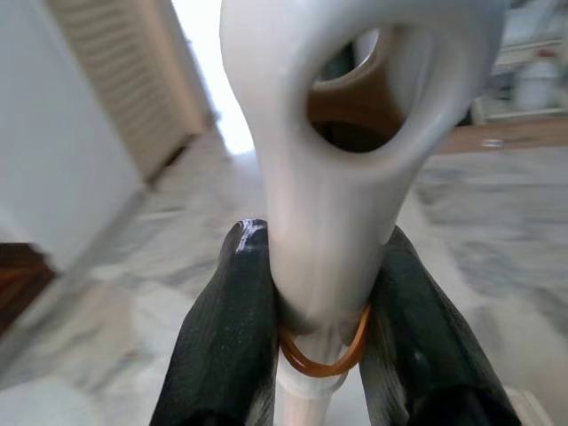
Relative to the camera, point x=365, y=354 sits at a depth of 7.5 cm.
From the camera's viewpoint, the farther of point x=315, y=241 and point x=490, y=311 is point x=490, y=311.
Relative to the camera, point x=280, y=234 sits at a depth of 6.2 cm.
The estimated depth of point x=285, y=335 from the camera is 7.5 cm.
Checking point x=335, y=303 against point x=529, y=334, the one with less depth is point x=335, y=303.
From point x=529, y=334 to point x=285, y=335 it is 100.5 cm.
